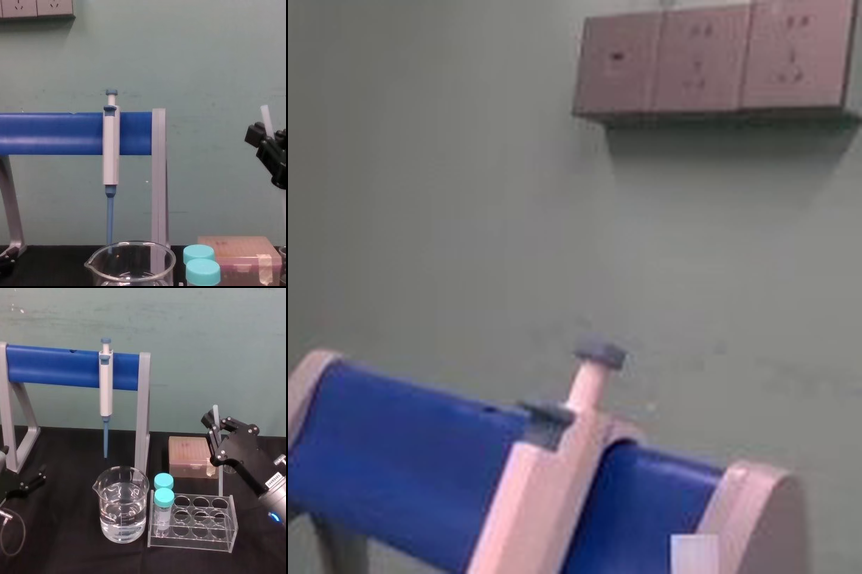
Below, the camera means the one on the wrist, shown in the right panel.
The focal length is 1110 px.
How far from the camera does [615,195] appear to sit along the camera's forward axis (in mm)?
951

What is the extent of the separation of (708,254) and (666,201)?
6.6cm

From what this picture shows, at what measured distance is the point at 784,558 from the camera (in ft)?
1.174

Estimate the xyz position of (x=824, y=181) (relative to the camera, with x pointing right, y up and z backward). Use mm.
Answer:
(184, 78, -812)

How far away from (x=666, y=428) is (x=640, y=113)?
10.05 inches

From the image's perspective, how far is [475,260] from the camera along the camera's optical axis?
3.493ft

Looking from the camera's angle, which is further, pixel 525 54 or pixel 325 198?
pixel 325 198

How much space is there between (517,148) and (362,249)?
24.5 centimetres

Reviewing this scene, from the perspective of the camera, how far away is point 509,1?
1.082 meters

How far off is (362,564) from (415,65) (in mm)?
701

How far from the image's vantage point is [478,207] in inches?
42.21

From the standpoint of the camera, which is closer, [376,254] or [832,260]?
[832,260]

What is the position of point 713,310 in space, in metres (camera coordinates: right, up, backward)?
(0.110, -0.019, -0.866)

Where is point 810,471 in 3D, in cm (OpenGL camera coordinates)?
(16.8, -13.2, -78.8)

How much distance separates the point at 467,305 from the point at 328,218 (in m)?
0.262

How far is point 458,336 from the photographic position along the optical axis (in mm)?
1066

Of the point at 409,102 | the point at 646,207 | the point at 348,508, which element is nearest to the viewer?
the point at 348,508

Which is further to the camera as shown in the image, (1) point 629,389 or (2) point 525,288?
(2) point 525,288

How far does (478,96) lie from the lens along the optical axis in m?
1.094

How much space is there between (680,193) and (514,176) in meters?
0.200

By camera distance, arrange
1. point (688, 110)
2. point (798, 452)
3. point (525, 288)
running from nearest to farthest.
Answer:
point (798, 452), point (688, 110), point (525, 288)

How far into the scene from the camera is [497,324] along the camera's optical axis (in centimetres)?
103.1

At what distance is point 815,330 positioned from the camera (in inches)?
31.54
